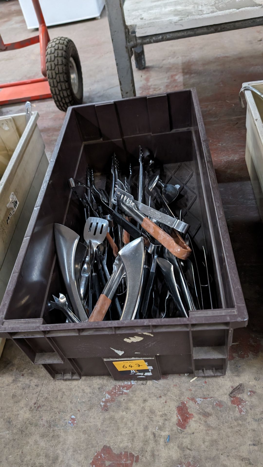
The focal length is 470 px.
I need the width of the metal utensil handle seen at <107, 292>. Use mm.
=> Around 22 mm.
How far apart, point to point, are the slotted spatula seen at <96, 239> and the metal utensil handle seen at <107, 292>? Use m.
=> Around 0.183 m.
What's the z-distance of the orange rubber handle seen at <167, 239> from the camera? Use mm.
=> Around 970 mm.
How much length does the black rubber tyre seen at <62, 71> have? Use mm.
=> Around 272 mm.
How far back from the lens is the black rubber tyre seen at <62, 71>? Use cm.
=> Around 167.1 cm.
